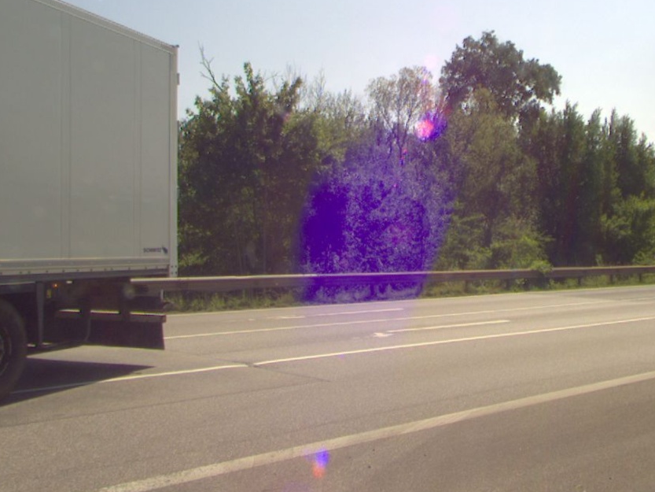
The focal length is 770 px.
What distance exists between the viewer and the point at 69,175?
333 inches

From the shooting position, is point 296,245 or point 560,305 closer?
point 560,305

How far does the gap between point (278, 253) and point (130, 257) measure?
57.3 ft

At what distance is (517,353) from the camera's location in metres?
11.0

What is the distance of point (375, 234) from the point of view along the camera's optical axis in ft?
104

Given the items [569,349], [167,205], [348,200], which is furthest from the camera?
[348,200]

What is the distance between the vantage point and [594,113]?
175 ft

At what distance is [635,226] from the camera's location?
49505mm

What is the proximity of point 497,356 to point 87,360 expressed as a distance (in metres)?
5.56

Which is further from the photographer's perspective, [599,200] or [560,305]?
[599,200]

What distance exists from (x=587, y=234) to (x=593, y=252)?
1.67 meters

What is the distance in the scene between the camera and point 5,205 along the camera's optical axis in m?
7.69

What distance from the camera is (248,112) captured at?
23.4 metres

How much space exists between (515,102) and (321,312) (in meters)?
60.2

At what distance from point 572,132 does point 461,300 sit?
33.6m

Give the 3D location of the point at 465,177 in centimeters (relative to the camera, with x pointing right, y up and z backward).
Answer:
(1007, 480, -5570)

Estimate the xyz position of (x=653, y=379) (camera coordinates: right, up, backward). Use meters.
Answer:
(3.77, -1.49, -8.74)

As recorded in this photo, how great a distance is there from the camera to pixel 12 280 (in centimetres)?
775

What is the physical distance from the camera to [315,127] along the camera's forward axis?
24960 millimetres

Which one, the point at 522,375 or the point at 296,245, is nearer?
the point at 522,375

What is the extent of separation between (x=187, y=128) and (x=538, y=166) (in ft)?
148

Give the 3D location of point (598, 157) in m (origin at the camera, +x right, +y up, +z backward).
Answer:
(18.52, 5.82, -51.58)

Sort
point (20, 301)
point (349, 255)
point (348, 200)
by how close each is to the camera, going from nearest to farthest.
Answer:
point (20, 301), point (348, 200), point (349, 255)
